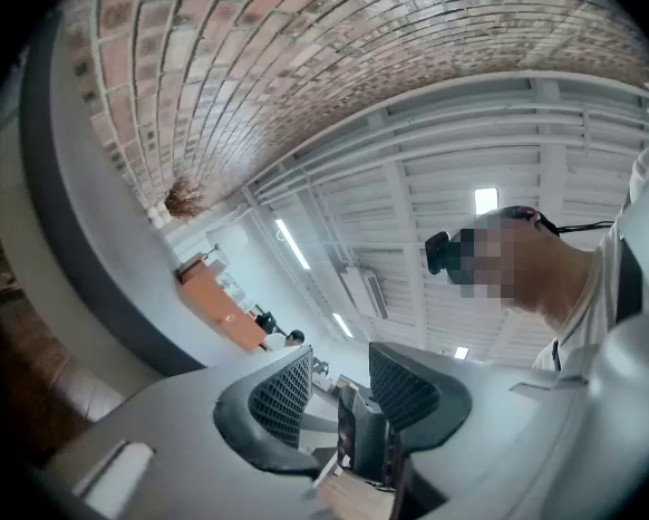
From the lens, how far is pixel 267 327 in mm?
2380

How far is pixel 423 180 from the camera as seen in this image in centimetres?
159.9

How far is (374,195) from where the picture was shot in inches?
83.33

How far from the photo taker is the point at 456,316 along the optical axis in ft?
8.105

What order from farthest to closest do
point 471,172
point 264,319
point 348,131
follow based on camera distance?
1. point 264,319
2. point 348,131
3. point 471,172

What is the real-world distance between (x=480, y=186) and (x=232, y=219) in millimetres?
4166

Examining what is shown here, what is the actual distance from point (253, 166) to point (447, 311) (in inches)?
148.73

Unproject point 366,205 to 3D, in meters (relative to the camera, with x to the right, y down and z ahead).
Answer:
(0.596, -0.780, 2.295)

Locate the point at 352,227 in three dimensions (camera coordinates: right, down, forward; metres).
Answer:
(0.466, -0.544, 2.706)

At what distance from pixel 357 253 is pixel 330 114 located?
2354 millimetres

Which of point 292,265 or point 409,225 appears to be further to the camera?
point 292,265

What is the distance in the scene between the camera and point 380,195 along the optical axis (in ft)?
6.744

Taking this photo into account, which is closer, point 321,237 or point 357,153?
point 357,153

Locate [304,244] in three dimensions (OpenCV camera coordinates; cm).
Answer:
(-44.9, -34.4, 382.7)

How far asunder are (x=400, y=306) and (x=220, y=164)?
11.961 feet

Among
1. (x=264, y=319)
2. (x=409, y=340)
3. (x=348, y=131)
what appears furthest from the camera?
(x=409, y=340)

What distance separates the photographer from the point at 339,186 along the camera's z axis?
2.344 meters

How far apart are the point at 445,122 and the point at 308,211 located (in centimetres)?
227.4

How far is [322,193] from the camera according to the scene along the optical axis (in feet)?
8.572

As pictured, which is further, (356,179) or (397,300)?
(397,300)

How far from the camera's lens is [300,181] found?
93.48 inches

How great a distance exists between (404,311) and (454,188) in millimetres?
2688

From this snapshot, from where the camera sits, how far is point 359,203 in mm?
2335
